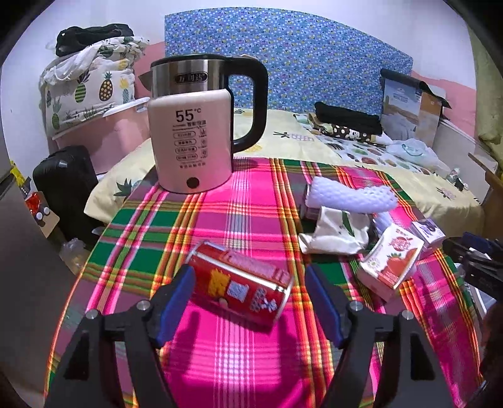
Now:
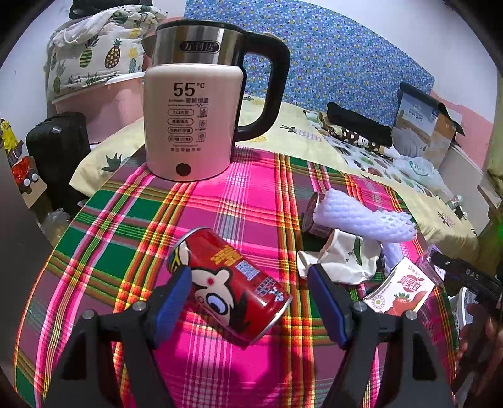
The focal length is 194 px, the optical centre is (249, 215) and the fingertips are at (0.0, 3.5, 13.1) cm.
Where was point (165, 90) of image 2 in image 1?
[168, 118]
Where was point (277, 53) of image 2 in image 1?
[256, 72]
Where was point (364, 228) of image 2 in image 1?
[348, 203]
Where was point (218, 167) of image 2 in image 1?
[222, 176]
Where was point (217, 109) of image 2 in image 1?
[214, 128]
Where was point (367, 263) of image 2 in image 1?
[359, 234]
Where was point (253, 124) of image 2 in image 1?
[246, 136]
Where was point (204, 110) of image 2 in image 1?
[203, 130]
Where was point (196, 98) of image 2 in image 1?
[196, 121]
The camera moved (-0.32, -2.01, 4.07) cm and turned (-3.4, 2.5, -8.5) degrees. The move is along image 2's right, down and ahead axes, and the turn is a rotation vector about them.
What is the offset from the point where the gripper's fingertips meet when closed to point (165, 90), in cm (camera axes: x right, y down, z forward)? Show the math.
Same point in image 1: (168, 118)
Lens distortion: too large to triangulate
Estimated depth ≈ 16.4 cm
Right of the camera ≈ -9.1 cm
Down from the camera ≈ -13.7 cm
From the fingertips = (right, down, depth) - fingertips = (-9.1, -13.7, 16.4) - (0.0, 3.5, 13.1) = (-9.1, -17.2, 3.3) cm
Between the fingers? no
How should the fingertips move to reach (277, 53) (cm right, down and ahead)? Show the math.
Same point in image 1: (256, 72)
Lens distortion: too large to triangulate
Estimated depth ≈ 19.0 cm
Right of the camera ≈ 3.8 cm
Down from the camera ≈ -21.8 cm
From the fingertips = (right, down, depth) - fingertips = (3.8, -21.8, 19.0) - (0.0, 3.5, 13.1) = (3.8, -25.3, 5.9) cm
Between the fingers? no
